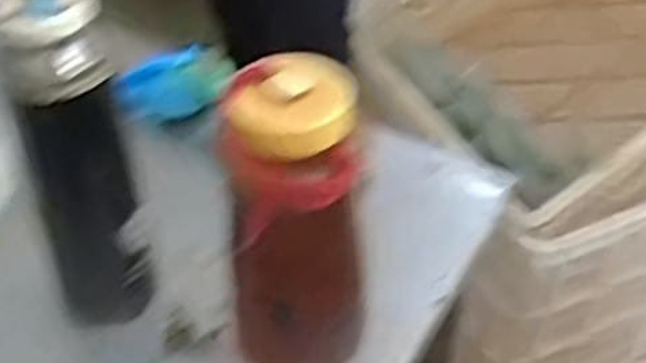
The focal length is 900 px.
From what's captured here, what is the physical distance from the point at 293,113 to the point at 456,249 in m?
0.25

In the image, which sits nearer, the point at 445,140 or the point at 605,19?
the point at 445,140

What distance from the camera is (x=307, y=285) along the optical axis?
1.818 feet

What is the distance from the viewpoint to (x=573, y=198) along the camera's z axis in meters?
0.89

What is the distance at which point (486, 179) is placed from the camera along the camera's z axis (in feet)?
2.40

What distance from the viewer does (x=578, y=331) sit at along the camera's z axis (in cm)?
97.9

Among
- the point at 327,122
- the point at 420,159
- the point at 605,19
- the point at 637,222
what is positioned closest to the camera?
the point at 327,122

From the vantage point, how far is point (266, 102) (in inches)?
18.78

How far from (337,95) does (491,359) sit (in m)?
0.59

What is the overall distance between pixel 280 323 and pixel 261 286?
2.8 centimetres

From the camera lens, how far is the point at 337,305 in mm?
566

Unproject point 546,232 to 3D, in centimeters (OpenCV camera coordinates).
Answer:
(22.7, 5.1, 89.7)

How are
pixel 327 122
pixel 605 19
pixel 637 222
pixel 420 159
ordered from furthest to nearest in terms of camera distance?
pixel 605 19 → pixel 637 222 → pixel 420 159 → pixel 327 122

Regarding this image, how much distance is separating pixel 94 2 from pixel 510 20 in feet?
2.98

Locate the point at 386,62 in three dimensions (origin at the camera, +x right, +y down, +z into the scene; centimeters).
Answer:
(7.0, -13.0, 100.0)

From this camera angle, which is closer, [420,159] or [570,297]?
[420,159]

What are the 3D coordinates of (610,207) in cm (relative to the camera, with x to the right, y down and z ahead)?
(29.5, 2.7, 90.4)

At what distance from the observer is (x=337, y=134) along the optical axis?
1.571 feet

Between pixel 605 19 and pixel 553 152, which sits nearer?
pixel 553 152

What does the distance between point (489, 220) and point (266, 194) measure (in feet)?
0.87

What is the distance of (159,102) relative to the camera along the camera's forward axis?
756 mm

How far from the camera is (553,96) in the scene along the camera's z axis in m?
1.20

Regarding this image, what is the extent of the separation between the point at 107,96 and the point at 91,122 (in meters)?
0.02
